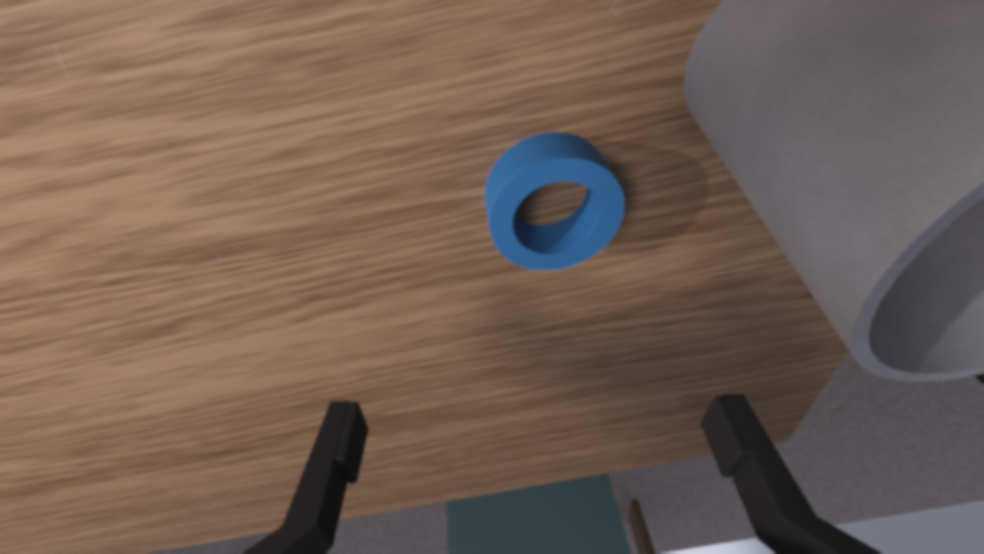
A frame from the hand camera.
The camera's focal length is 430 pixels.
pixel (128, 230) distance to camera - 16.2cm
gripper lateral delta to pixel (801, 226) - Right: 5.2cm
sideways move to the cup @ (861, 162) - Right: 5.3cm
